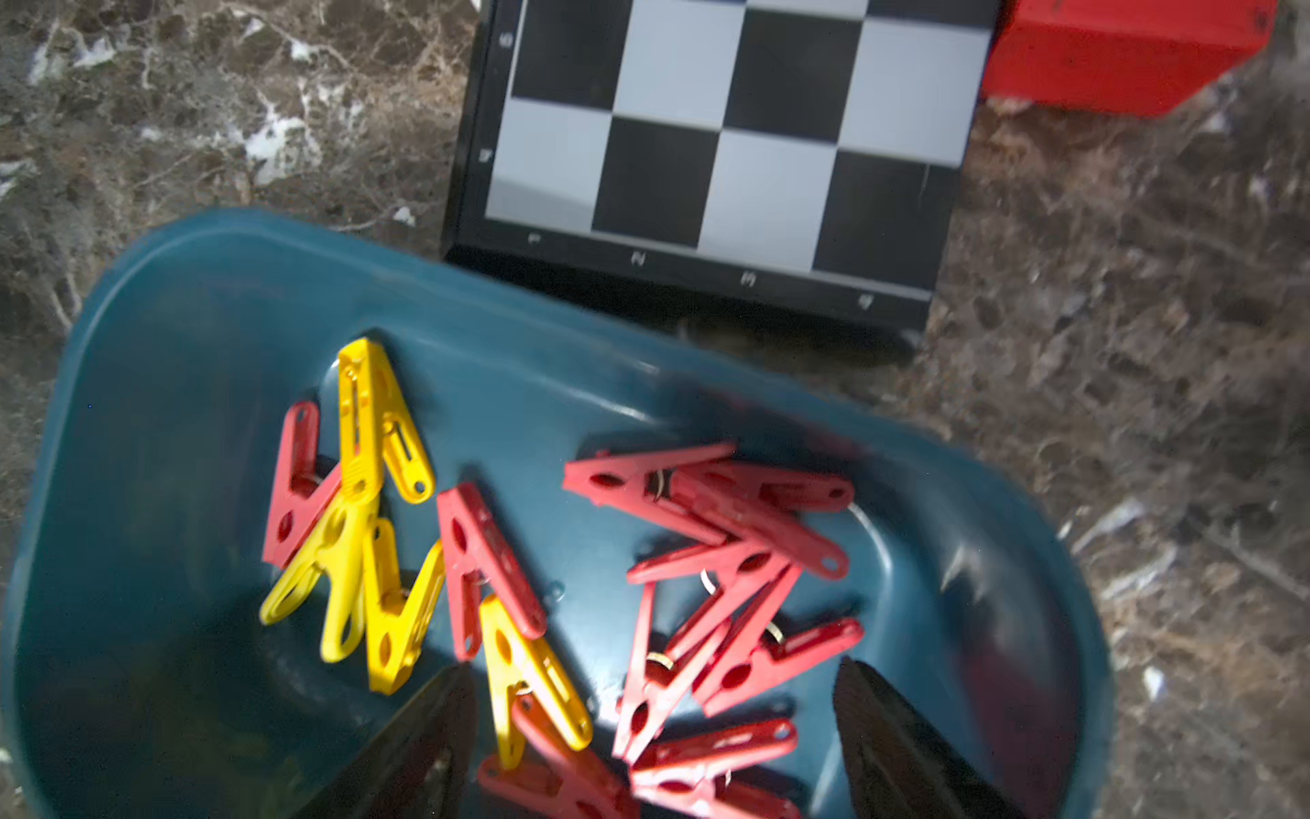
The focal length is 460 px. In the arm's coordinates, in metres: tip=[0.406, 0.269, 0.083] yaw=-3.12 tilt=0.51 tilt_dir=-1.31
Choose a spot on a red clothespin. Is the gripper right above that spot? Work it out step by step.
Red clothespin: pixel (297, 504)
Going straight down, the gripper lands at: (674, 584)
Offset right in the image ≈ -0.134 m
Offset up in the image ≈ 0.024 m
Image right, in the arm's axes = (cos(yaw), sin(yaw)) = (cos(-3.12), sin(-3.12)) = (-1.000, -0.022)
Image up, in the arm's axes = (-sin(yaw), cos(yaw)) = (0.022, -1.000)
Move = offset right × image right + offset up × image up = -0.134 × (-1.000, -0.022) + 0.024 × (0.022, -1.000) = (0.135, -0.021) m
New position = tip + move = (0.406, 0.269) + (0.135, -0.021) = (0.541, 0.248) m
Length of the move = √(0.135² + (-0.021)²) = 0.137 m
Lined up (within 0.02 m)? 0.137 ≥ 0.02, so no
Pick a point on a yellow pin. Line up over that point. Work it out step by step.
Yellow pin: pixel (398, 615)
Going straight down, the gripper lands at: (674, 584)
Offset right in the image ≈ -0.095 m
Offset up in the image ≈ -0.012 m
Image right, in the arm's axes = (cos(yaw), sin(yaw)) = (cos(-3.12), sin(-3.12)) = (-1.000, -0.022)
Image up, in the arm's axes = (-sin(yaw), cos(yaw)) = (0.022, -1.000)
Move = offset right × image right + offset up × image up = -0.095 × (-1.000, -0.022) + (-0.012) × (0.022, -1.000) = (0.095, 0.014) m
New position = tip + move = (0.406, 0.269) + (0.095, 0.014) = (0.501, 0.283) m
Length of the move = √(0.095² + 0.014²) = 0.096 m
Lined up already (within 0.02 m)? 0.096 ≥ 0.02, so no
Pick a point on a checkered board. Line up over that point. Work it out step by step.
Checkered board: pixel (716, 146)
Going straight down, the gripper lands at: (674, 584)
Offset right in the image ≈ 0.014 m
Offset up in the image ≈ 0.124 m
Image right, in the arm's axes = (cos(yaw), sin(yaw)) = (cos(-3.12), sin(-3.12)) = (-1.000, -0.022)
Image up, in the arm's axes = (-sin(yaw), cos(yaw)) = (0.022, -1.000)
Move = offset right × image right + offset up × image up = 0.014 × (-1.000, -0.022) + 0.124 × (0.022, -1.000) = (-0.011, -0.124) m
New position = tip + move = (0.406, 0.269) + (-0.011, -0.124) = (0.395, 0.145) m
Length of the move = √((-0.011)² + (-0.124)²) = 0.124 m
Lined up already (within 0.02 m)? 0.124 ≥ 0.02, so no
